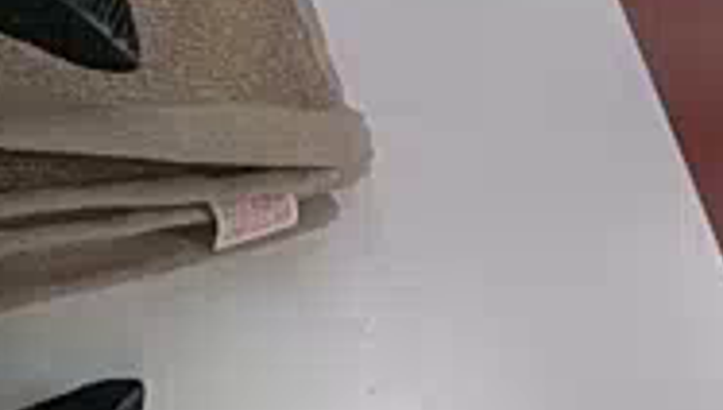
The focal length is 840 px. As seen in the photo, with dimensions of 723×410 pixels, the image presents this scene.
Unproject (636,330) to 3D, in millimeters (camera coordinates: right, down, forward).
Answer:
(117, 53, 345)

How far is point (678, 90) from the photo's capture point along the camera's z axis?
2209 mm

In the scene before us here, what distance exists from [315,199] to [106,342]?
7.6cm

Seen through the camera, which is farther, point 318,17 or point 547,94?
point 547,94

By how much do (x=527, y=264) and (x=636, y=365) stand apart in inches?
2.73

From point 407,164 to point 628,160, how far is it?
0.447ft

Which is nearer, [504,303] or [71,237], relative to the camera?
[71,237]

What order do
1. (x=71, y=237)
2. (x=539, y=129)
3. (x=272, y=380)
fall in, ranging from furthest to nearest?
(x=539, y=129) > (x=272, y=380) > (x=71, y=237)

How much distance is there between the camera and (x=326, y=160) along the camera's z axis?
0.826ft

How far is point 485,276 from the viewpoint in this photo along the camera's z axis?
0.990 feet

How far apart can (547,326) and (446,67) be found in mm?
106

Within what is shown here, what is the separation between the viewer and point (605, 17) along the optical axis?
406mm

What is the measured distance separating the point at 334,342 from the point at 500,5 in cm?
17.3

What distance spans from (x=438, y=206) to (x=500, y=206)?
32 mm

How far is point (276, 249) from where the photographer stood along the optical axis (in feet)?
0.845

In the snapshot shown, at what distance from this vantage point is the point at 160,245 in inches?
9.04

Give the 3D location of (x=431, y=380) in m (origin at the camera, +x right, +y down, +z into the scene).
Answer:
(0.023, 0.058, 0.275)

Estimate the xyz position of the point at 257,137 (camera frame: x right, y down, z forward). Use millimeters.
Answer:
(-28, -19, 236)

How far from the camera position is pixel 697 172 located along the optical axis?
2.144 m

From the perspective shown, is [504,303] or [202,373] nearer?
[202,373]

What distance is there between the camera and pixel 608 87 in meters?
0.388

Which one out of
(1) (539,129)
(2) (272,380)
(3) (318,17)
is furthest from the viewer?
(1) (539,129)

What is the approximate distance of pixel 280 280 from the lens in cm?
25.5
